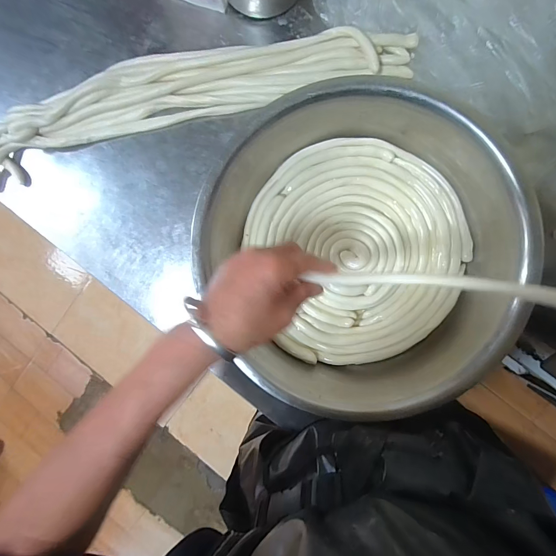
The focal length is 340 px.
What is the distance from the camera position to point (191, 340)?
263mm

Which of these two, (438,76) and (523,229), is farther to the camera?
(438,76)

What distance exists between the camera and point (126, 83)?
1.566 ft

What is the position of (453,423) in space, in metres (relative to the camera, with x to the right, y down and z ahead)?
(0.184, 0.151, 0.355)

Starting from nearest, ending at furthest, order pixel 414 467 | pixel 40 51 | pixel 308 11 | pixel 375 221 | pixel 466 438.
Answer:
pixel 414 467
pixel 466 438
pixel 375 221
pixel 308 11
pixel 40 51

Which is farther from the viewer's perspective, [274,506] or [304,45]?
[304,45]

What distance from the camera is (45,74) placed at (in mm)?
525

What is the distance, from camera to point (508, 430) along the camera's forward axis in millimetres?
1222

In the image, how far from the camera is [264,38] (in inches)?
18.94

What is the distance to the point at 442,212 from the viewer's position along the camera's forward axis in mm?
410

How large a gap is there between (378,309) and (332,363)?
93mm

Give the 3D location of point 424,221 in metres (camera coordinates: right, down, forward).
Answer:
(0.182, -0.071, 0.417)

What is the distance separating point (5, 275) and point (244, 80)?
1466mm

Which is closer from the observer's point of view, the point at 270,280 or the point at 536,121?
the point at 270,280

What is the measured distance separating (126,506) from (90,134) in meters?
1.48

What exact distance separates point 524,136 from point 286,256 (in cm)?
38.1

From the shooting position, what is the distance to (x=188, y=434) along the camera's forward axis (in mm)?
1390

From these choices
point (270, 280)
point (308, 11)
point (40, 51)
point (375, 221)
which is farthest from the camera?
point (40, 51)

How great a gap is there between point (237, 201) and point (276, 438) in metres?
0.29

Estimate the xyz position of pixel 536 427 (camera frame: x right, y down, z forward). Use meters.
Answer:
(0.940, 0.544, 1.233)

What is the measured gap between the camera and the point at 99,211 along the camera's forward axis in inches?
20.06

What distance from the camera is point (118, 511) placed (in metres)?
1.37

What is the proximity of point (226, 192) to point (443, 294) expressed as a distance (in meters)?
0.29
